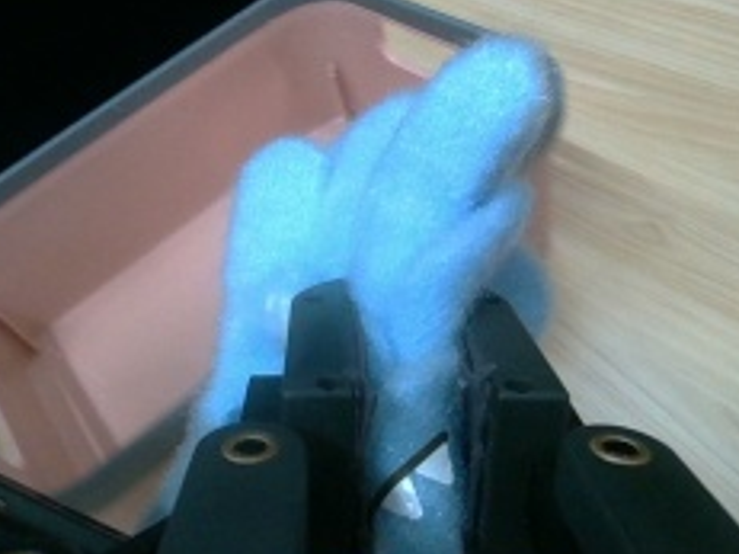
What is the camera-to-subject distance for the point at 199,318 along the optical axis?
1.179 feet

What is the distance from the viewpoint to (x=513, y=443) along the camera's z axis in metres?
0.075

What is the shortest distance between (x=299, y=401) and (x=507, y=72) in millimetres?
42

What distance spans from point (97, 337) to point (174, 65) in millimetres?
151

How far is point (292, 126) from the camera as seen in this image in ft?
1.387

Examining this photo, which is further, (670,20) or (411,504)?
(670,20)

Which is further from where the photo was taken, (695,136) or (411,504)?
(695,136)

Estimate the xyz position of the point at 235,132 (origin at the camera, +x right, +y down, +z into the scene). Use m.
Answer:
(-0.078, -0.083, 0.401)

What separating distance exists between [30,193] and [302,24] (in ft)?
0.561

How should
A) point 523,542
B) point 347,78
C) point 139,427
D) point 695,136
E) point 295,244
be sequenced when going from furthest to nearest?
point 347,78, point 695,136, point 139,427, point 295,244, point 523,542

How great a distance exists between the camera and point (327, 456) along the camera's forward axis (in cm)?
7.2

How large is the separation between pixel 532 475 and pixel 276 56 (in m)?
0.357

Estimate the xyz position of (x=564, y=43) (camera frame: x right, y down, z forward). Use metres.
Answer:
(0.116, -0.140, 0.432)

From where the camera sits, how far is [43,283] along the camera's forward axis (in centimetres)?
36.6

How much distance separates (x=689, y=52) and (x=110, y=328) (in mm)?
353

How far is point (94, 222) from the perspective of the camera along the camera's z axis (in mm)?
371

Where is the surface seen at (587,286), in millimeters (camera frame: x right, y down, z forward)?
(97, 5, 318)

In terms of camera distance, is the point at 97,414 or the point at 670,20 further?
the point at 670,20

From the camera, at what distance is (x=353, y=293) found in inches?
3.55

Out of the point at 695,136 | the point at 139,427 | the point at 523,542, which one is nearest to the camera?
the point at 523,542

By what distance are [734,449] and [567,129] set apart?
192 mm

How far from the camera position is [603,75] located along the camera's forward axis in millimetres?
406

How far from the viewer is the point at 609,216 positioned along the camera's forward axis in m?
0.340
